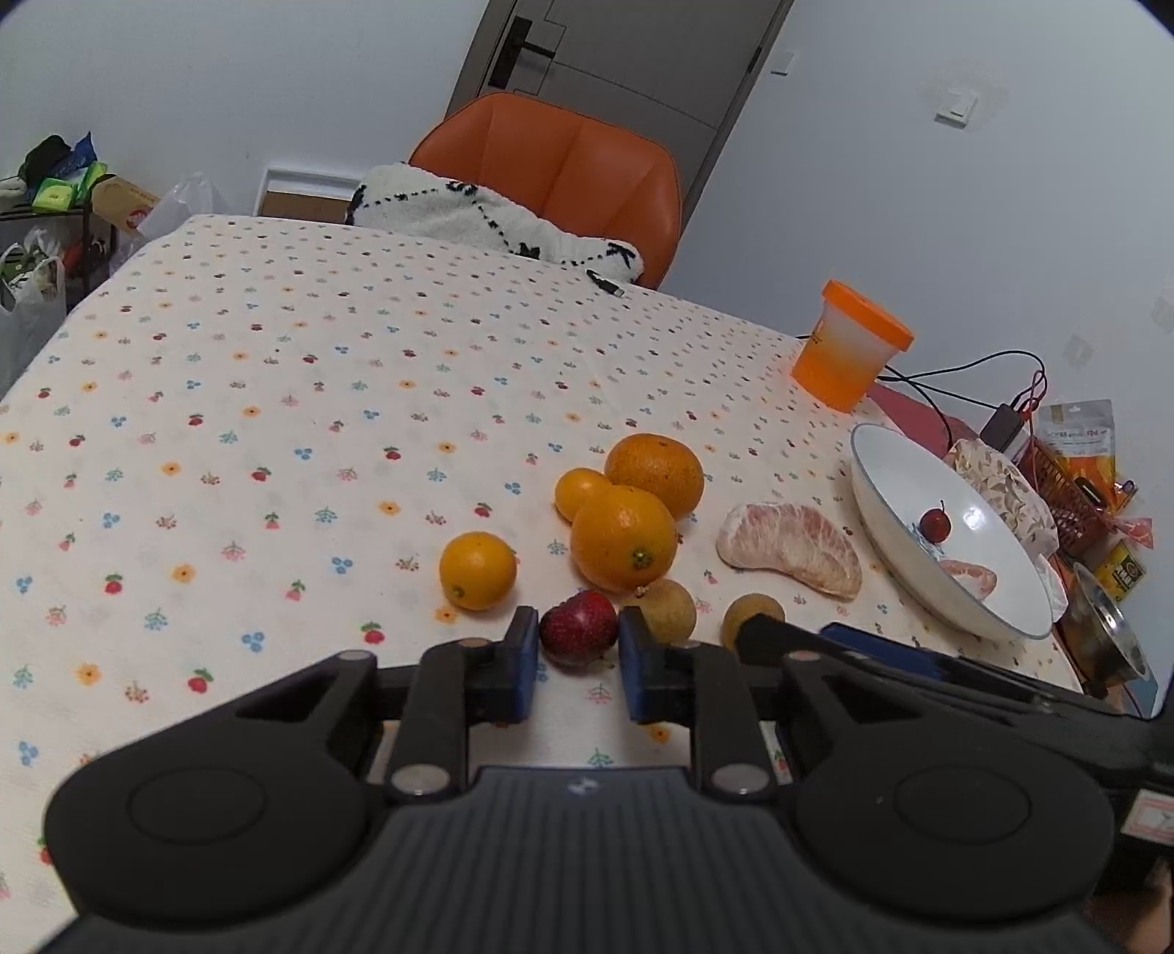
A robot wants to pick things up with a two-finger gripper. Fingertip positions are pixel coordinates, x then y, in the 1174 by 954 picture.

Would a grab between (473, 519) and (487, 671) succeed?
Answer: Yes

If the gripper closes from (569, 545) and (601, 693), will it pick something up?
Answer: No

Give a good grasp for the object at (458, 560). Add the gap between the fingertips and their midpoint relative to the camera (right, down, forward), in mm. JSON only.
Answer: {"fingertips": [[416, 575], [523, 598]], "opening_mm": 36, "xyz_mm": [-37, 32, 175]}

